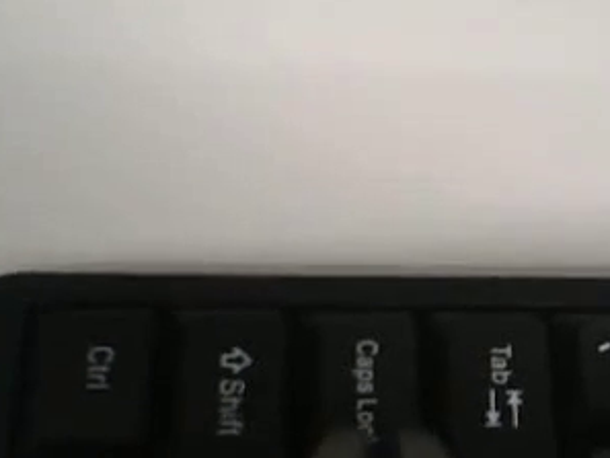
<question>How far does the camera sit from the spot at [467, 148] in centimeters? Tell me briefly.</question>
<answer>The camera depth at the spot at [467, 148] is 17.8 cm.</answer>
<question>From where this photo was taken, how far away is the spot at [235, 44] in centimeters? Use a full sentence.</question>
<answer>In camera coordinates, the spot at [235, 44] has a depth of 18.6 cm.</answer>
<question>Which is at less depth: the spot at [200, 198] or the spot at [454, 331]? Use a full sentence.</question>
<answer>From the camera's viewpoint, the closer of the spot at [200, 198] and the spot at [454, 331] is the spot at [454, 331].</answer>
<question>Between the spot at [348, 116] and the spot at [454, 331], what's the distance in centimeters? Use a full sentence.</question>
<answer>distance from the spot at [348, 116] to the spot at [454, 331] is roughly 5.2 cm</answer>
<question>How far are the spot at [235, 44] and the spot at [467, 148] from each other in centimeters? Use a full sentence.</question>
<answer>The Euclidean distance from the spot at [235, 44] to the spot at [467, 148] measures 4.6 cm.</answer>
<question>how far is the spot at [200, 198] from the spot at [128, 132] in real life
(in centimeters) Use a full sentence.</question>
<answer>distance from the spot at [128, 132] to the spot at [200, 198] is roughly 1.8 cm</answer>
<question>What's the depth to the spot at [128, 132] in centimeters? Tell me briefly.</question>
<answer>The camera depth at the spot at [128, 132] is 17.8 cm.</answer>
<question>Say the depth of the spot at [348, 116]. (in centimeters) Use a full sentence.</question>
<answer>In camera coordinates, the spot at [348, 116] has a depth of 18.1 cm.</answer>
